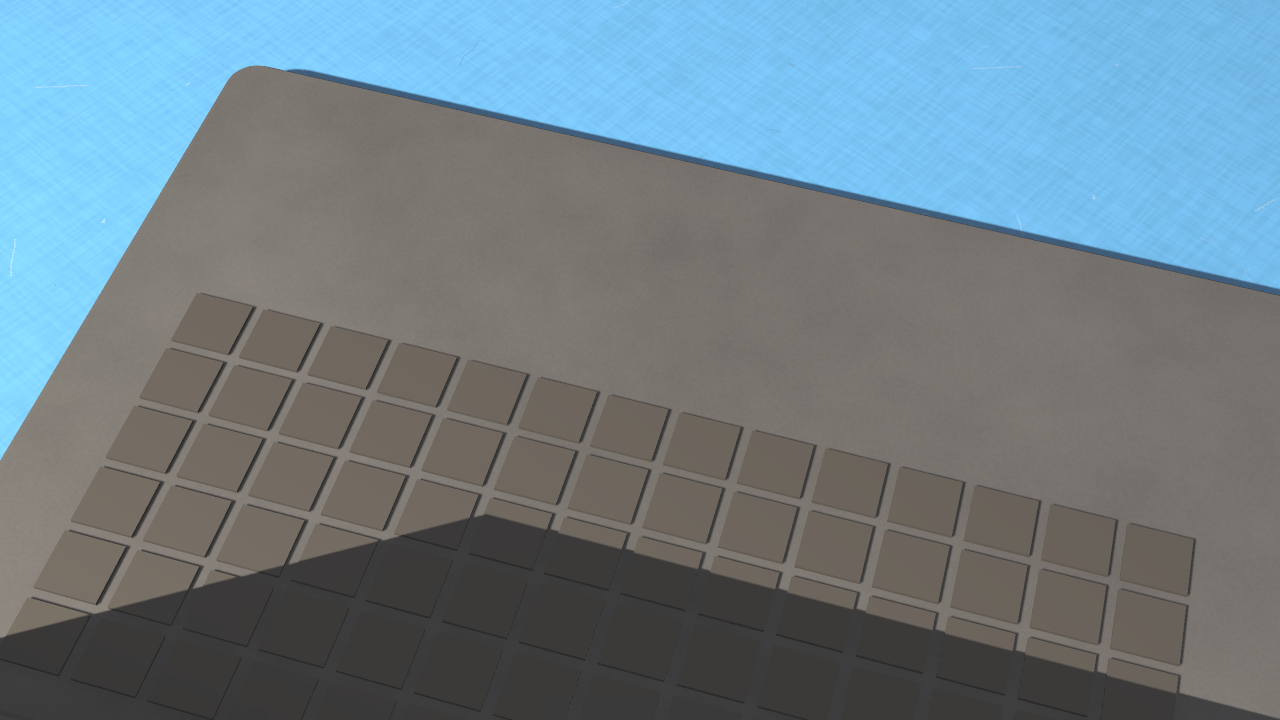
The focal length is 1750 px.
The distance between the camera and the spot at (x=815, y=697) comes out to 399 mm.
From where the picture was taken, the spot at (x=133, y=559) is about 416 mm away.
Of the spot at (x=346, y=553) and the spot at (x=699, y=226), the lower depth value goes to the spot at (x=346, y=553).
In camera coordinates, the spot at (x=858, y=536) has a depth of 425 mm.
The 3D distance between the spot at (x=346, y=553) and the spot at (x=133, y=559) comes to 50 mm.
The spot at (x=490, y=428) has a depth from the camera of 442 mm.
Along the camera's viewing axis, the spot at (x=937, y=328) is 464 mm out.
